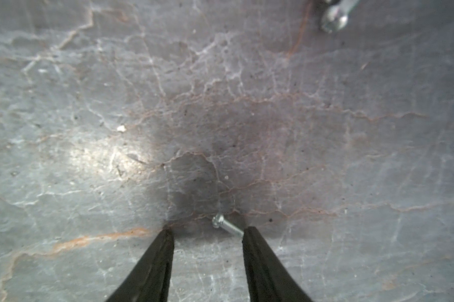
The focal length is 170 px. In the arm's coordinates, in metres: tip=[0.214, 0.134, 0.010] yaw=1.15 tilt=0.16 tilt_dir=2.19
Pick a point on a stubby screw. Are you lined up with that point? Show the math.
Stubby screw: at (219, 221)
Spot straight below the gripper: (208, 237)
Offset right in the image ≈ 0.006 m
Offset up in the image ≈ 0.010 m
Image right, in the arm's axes = (cos(yaw), sin(yaw)) = (cos(1.15), sin(1.15)) = (0.408, 0.913)
Image up, in the arm's axes = (-sin(yaw), cos(yaw)) = (-0.913, 0.408)
Move = offset right × image right + offset up × image up = 0.006 × (0.408, 0.913) + 0.010 × (-0.913, 0.408) = (-0.007, 0.010) m
New position = tip + move = (0.214, 0.134) + (-0.007, 0.010) = (0.207, 0.144) m
Distance to move = √((-0.007)² + 0.010²) = 0.012 m
Lined up (within 0.02 m)? 0.012 < 0.02, so yes
